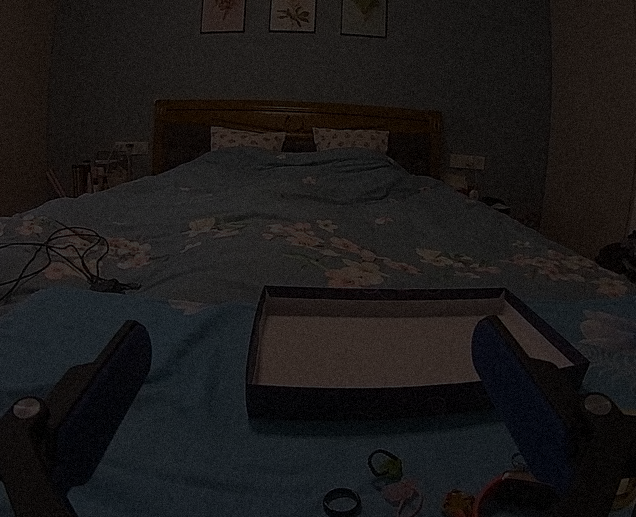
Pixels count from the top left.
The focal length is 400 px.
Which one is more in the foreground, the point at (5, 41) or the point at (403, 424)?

Should be the point at (403, 424).

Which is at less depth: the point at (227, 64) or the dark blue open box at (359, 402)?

The dark blue open box at (359, 402) is closest.

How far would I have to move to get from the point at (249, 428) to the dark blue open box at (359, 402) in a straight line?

About 8.1 cm.

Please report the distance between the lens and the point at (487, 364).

Its depth is about 10.1 cm.

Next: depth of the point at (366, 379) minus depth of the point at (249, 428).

Just about 6.7 cm.

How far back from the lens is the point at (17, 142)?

About 200.8 cm from the camera.

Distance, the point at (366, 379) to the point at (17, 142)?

About 274.3 cm, straight-line.

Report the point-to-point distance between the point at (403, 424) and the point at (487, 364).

It comes to 20.7 cm.

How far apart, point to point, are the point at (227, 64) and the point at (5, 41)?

I get 151.0 cm.

